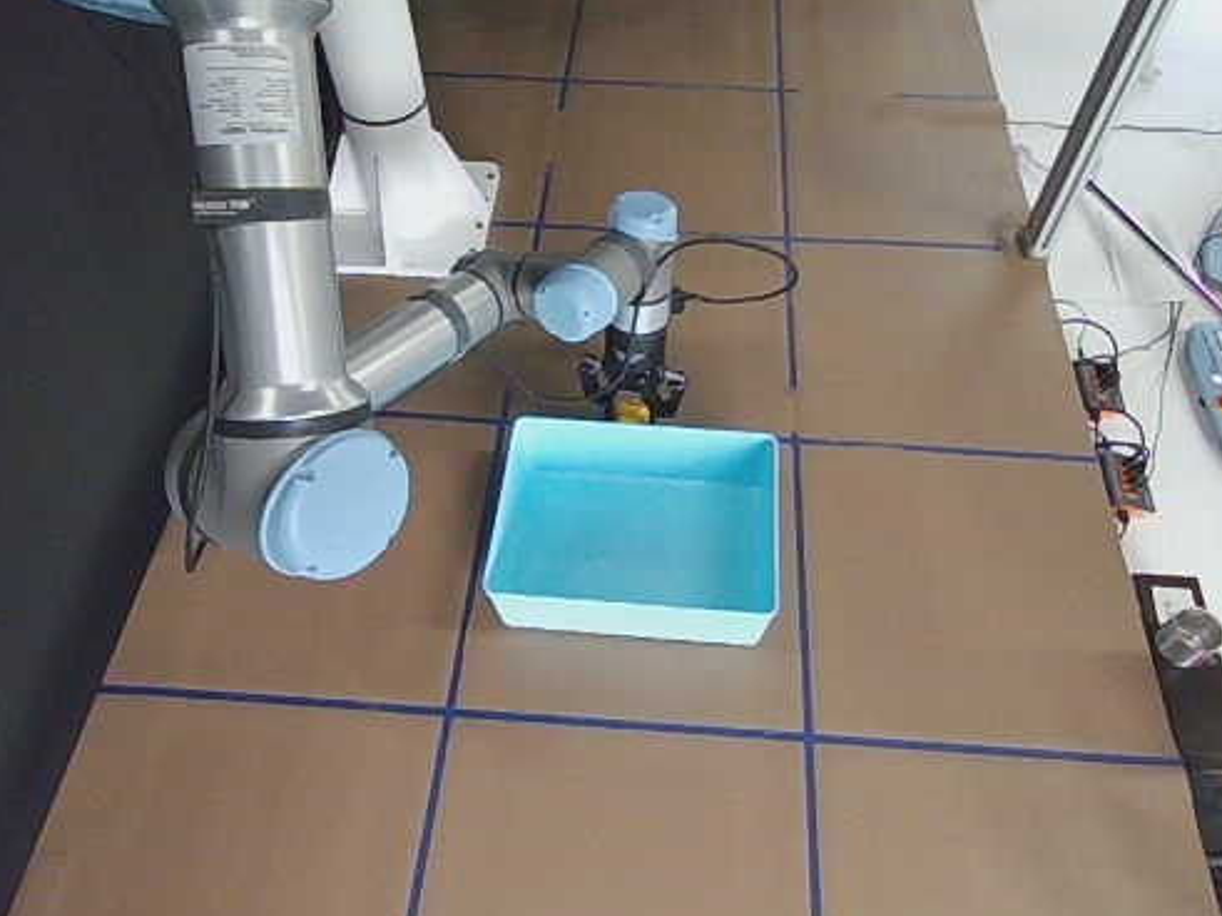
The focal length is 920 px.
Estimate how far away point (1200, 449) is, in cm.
135.7
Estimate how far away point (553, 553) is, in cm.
113.2
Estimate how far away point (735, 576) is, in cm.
111.6
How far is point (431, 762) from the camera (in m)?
0.990
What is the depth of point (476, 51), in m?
1.774
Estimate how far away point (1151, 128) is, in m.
1.808
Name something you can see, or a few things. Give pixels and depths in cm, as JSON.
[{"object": "metal cup", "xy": [1190, 635], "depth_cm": 109.3}, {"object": "turquoise plastic bin", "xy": [648, 531], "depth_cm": 114.9}]
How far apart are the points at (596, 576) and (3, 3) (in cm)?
84.2
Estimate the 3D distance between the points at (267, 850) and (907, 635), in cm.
73.5
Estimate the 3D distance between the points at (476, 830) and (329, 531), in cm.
44.4
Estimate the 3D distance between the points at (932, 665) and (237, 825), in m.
0.775
